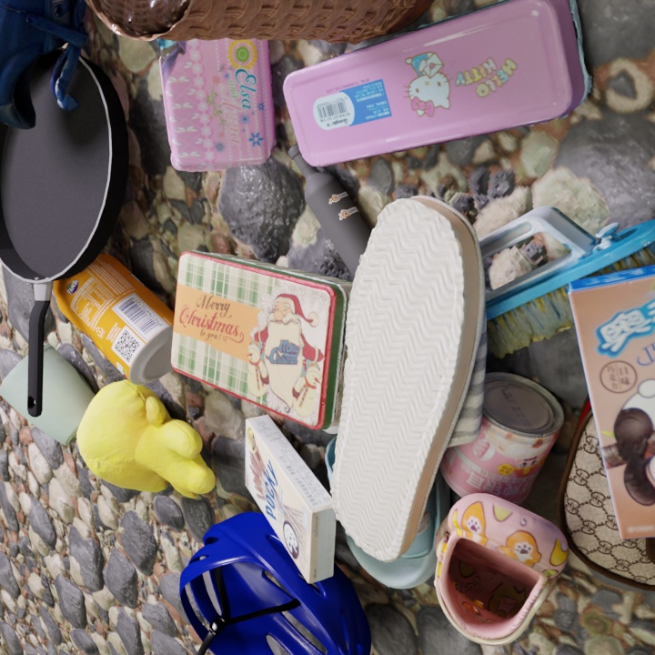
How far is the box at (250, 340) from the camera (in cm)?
69.4
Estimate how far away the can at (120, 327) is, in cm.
84.6
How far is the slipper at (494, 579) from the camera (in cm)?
59.1
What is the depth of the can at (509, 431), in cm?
59.2
